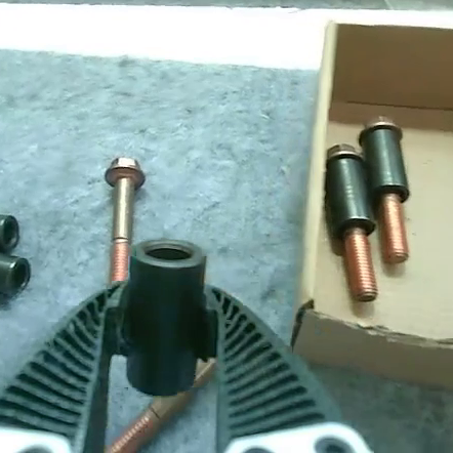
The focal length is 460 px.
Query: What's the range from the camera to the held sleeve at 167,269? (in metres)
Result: Estimated at 0.11 m.
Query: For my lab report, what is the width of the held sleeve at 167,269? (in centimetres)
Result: roughly 2 cm
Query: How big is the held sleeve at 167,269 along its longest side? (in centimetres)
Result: I'd guess 4 cm.
